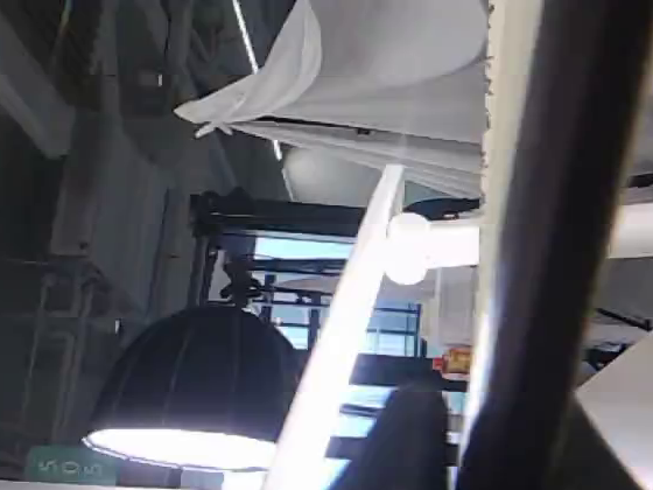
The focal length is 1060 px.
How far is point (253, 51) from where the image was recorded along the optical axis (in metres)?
6.038

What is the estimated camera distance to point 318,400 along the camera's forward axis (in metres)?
0.423

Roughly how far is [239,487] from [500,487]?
5075mm

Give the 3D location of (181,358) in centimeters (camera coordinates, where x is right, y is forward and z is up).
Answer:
(-48.8, 377.6, -38.7)

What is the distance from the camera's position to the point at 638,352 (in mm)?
1349

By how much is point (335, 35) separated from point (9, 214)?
3.518 m

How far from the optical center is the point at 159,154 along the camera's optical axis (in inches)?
247.58

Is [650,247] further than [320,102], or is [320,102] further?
[320,102]

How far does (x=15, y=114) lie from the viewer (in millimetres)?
5424

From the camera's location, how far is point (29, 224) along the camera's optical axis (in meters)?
5.692

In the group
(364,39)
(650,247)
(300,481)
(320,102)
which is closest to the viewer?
(300,481)

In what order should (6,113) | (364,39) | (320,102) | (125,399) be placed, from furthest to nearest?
1. (6,113)
2. (125,399)
3. (320,102)
4. (364,39)

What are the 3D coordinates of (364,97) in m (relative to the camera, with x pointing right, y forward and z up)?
(0.092, 2.618, 0.362)

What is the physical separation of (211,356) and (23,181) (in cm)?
224.0

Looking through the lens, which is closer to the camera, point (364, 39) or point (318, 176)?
point (364, 39)

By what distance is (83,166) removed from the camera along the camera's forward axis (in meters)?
6.000

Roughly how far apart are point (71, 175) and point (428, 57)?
3897 mm

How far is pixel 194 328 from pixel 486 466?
12.329 feet

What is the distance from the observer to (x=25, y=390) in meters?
5.720

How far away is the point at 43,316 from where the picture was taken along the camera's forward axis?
581.5cm

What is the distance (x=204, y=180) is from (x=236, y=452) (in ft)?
8.967

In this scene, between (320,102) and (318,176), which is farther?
(318,176)

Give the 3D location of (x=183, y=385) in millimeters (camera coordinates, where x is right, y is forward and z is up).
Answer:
(-475, 3741, -474)
